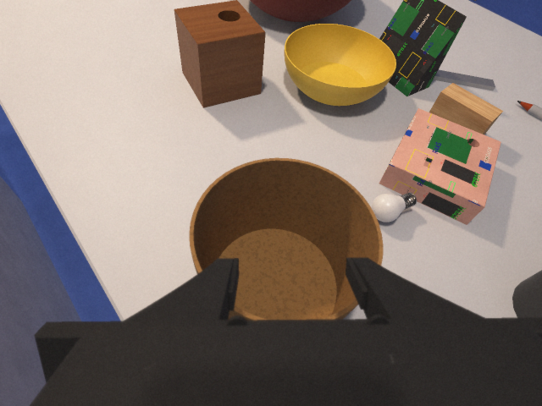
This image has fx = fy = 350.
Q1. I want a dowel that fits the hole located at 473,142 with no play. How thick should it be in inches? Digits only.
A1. 0.4

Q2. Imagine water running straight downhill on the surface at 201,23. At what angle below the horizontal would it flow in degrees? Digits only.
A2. 0

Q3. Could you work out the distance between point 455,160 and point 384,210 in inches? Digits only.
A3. 3.3

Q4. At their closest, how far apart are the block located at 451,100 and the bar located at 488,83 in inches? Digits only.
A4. 2.2

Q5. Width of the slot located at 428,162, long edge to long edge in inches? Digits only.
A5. 0.2

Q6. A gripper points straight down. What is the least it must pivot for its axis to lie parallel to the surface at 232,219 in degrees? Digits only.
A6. 5

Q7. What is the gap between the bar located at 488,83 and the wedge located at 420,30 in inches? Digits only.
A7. 0.3

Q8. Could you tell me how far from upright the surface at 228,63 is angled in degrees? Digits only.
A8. 0

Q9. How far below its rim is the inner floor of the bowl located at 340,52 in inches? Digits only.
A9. 1.4

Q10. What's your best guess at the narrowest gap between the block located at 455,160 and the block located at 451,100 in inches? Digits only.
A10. 0.4

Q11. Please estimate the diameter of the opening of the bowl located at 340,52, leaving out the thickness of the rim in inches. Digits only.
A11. 4.4

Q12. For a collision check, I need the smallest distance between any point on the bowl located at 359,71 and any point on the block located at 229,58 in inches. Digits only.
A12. 0.9

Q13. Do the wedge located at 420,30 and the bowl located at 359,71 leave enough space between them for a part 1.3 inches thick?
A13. no

